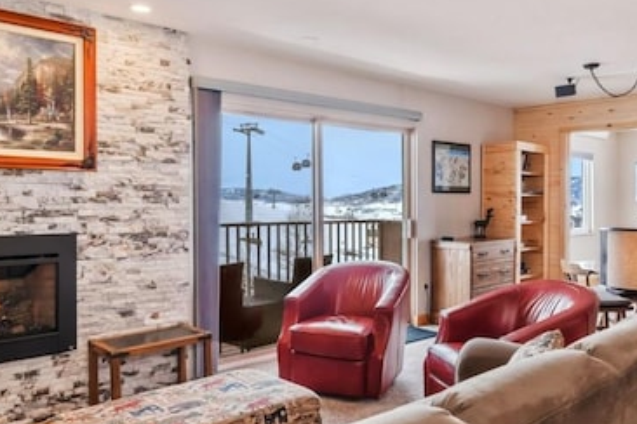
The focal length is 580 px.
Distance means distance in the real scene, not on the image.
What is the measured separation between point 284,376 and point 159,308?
938mm

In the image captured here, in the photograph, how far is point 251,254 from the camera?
5009 mm

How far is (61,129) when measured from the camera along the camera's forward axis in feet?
11.5

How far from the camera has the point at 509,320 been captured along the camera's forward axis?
3435 mm

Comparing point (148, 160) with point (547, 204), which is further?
point (547, 204)

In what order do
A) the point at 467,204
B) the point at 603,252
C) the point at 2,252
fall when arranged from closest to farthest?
the point at 603,252
the point at 2,252
the point at 467,204

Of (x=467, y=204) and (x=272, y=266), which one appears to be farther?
(x=467, y=204)

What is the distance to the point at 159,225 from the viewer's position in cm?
392

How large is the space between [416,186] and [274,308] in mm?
1890

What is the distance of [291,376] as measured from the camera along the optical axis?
3.80 metres

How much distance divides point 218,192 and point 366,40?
1.50 metres

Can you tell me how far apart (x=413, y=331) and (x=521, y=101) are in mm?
2911

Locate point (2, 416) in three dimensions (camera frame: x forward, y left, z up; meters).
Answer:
(3.35, 1.72, -1.12)

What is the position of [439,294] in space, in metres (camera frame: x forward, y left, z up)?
(5.82, -1.24, -0.84)

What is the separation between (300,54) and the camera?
14.8ft

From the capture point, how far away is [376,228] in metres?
5.87

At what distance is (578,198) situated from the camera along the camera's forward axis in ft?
25.6

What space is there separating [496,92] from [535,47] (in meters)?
1.81

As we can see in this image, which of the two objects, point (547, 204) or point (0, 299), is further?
point (547, 204)

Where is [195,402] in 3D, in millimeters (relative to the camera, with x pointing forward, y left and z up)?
(2461, 499, -787)

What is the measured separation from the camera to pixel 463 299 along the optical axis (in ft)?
18.2

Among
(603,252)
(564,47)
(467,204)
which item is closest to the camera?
(603,252)

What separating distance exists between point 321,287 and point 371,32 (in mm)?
1784
